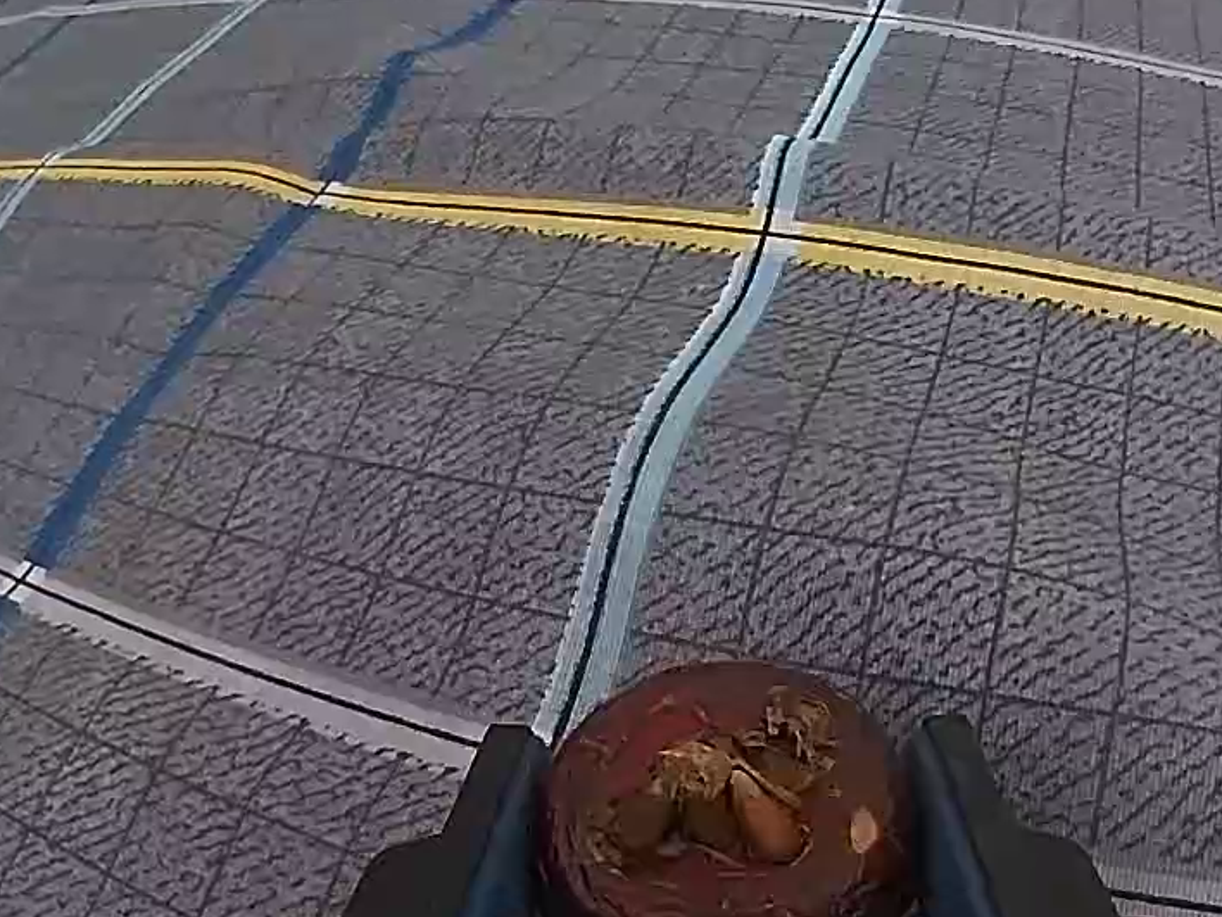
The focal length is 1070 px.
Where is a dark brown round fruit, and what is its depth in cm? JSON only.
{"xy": [722, 845], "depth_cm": 10.3}
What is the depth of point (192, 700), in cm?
14.1
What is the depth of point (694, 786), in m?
0.105
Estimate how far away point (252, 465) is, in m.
0.170
